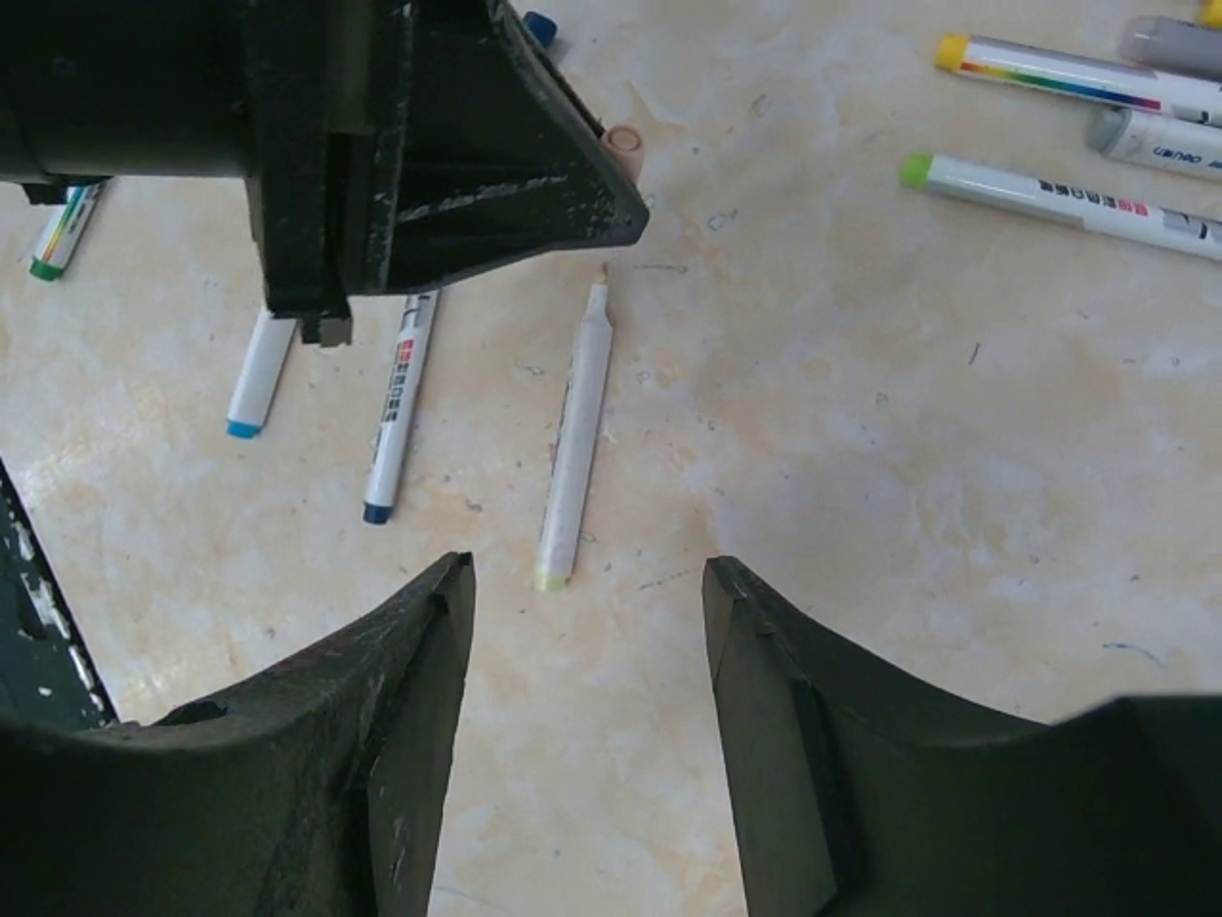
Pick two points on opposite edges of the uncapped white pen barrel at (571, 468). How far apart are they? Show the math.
Real span ≈ 10.9 cm
Edges: (550, 589), (607, 275)
Span in the image = √((607 − 550)² + (589 − 275)²) = 319 px
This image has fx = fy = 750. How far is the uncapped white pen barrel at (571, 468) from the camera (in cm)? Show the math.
Distance from the camera = focal length × real span / span in the image = 750 × 10.9 / 319 = 25.6 cm
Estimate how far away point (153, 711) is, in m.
0.309
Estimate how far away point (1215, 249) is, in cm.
21.0
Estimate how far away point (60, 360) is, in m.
0.309
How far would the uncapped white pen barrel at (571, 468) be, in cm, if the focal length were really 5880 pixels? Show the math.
Distance from the camera = focal length × real span / span in the image = 5880 × 10.9 / 319 = 200.9 cm
